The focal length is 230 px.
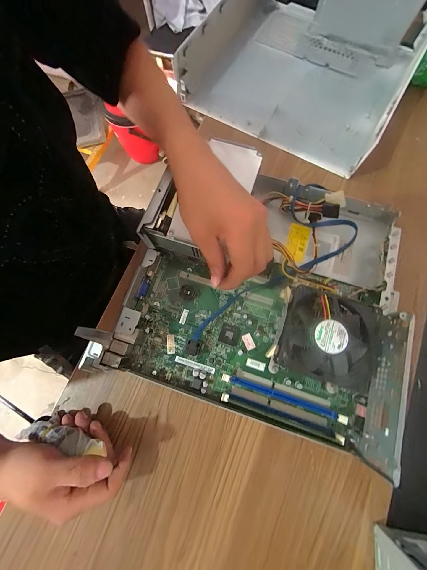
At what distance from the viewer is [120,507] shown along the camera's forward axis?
276mm

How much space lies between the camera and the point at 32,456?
0.755 ft

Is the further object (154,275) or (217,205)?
(154,275)

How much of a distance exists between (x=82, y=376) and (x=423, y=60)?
2.364 feet

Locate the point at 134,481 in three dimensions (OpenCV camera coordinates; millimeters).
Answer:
(-96, 239, 281)

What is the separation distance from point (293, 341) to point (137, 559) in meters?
0.306

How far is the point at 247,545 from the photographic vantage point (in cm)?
26.6

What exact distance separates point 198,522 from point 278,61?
0.744 meters

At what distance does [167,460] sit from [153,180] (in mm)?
1248

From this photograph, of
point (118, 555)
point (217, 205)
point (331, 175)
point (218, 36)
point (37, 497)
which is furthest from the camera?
point (218, 36)

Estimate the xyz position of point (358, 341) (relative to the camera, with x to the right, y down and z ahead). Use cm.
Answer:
(15.3, 6.0, 24.3)

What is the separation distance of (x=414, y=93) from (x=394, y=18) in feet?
0.975

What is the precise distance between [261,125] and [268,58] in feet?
0.599

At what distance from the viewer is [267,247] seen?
0.675 feet

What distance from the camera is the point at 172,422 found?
0.295 meters

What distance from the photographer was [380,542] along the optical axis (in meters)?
0.248

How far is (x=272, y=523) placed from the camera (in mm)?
270

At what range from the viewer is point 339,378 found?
241 mm

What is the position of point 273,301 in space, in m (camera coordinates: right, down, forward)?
(0.083, 0.023, 0.320)

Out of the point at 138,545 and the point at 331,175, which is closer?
the point at 138,545

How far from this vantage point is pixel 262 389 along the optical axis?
289mm

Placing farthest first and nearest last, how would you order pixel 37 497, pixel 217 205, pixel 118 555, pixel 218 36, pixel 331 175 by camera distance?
pixel 218 36, pixel 331 175, pixel 118 555, pixel 37 497, pixel 217 205

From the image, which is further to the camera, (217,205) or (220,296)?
(220,296)
